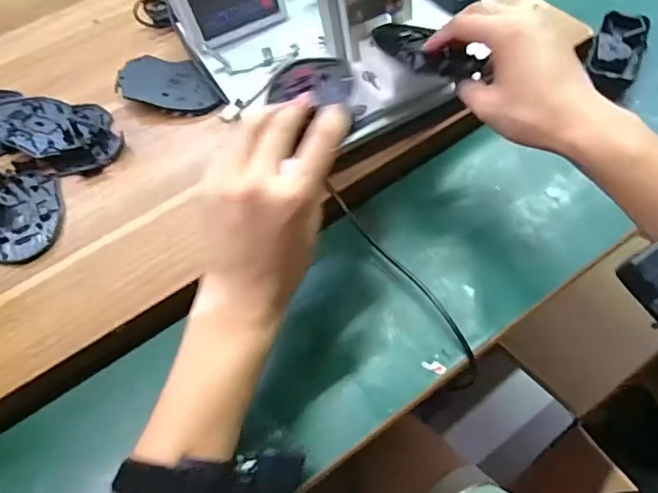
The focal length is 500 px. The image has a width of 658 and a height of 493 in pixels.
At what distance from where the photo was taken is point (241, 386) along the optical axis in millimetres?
319

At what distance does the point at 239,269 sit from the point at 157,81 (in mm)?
327

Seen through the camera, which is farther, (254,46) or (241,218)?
(254,46)

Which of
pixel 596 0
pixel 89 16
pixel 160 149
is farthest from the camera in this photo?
pixel 89 16

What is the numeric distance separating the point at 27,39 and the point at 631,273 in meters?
0.735

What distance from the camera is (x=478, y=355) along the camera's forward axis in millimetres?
385

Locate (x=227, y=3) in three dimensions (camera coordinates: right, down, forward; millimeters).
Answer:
(-99, -248, 538)

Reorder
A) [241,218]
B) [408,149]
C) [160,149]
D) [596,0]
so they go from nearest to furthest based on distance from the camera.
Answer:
[241,218] → [408,149] → [160,149] → [596,0]

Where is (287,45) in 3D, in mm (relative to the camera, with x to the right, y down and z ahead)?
(-39, -211, 543)

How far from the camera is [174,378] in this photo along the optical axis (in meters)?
0.322

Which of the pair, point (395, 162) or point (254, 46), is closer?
point (395, 162)

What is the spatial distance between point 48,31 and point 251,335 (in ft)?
1.892

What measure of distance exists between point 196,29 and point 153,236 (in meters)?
0.227

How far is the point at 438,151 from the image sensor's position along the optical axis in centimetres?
48.3

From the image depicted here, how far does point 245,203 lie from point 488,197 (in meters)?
0.260

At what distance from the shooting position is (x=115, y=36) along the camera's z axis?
661 mm

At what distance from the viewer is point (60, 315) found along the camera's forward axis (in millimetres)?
431

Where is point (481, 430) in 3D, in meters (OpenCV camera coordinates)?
(0.338, 0.403, 1.055)

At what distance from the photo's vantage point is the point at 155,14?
2.104 feet

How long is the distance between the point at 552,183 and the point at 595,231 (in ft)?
0.205

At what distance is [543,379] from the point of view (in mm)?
700

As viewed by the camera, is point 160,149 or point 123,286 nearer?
point 123,286

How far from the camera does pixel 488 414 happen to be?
1.063 meters
